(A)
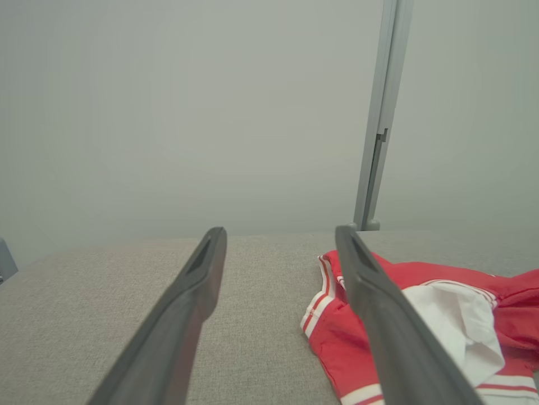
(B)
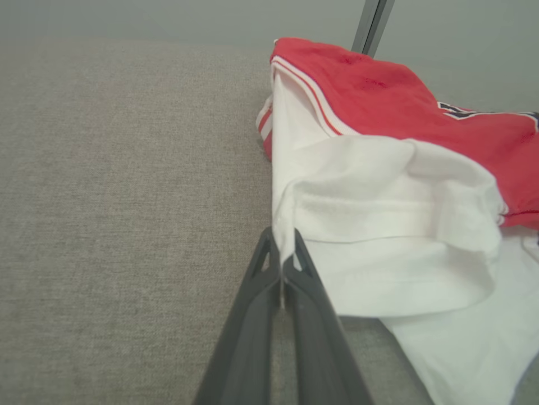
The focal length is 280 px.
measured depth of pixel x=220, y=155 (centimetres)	19.0
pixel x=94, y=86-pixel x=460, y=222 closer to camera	pixel x=460, y=222
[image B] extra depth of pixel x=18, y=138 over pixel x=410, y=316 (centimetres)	6.3
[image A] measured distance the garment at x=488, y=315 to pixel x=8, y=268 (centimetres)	106.7
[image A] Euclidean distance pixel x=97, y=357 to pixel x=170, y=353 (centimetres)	25.2
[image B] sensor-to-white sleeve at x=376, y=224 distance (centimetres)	13.6
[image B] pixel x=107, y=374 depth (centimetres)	11.0
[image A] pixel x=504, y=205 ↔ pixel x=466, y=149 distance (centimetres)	25.7
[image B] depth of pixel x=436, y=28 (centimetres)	61.8
